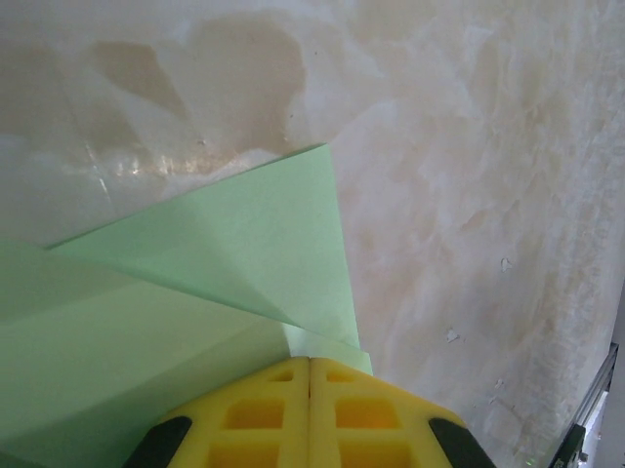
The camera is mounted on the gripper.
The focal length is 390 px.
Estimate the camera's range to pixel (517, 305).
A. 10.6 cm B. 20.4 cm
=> B.
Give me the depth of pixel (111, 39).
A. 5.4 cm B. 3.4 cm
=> A.
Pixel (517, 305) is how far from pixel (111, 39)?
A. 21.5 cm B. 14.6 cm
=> A.
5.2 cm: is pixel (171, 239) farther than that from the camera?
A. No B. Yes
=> B.
